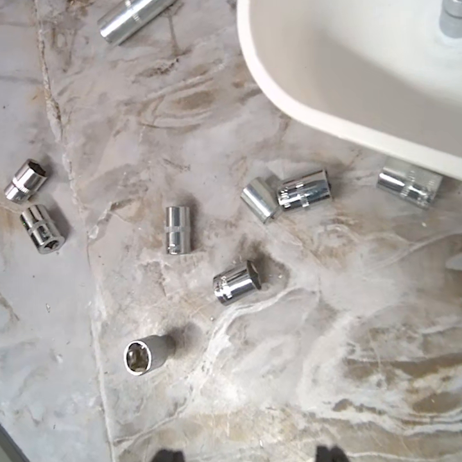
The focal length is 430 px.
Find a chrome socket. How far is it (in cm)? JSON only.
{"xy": [31, 174], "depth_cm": 27.1}
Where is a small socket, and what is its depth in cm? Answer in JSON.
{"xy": [236, 282], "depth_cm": 21.9}
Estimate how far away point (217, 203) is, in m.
0.242
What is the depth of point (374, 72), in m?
0.214
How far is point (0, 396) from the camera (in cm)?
28.4
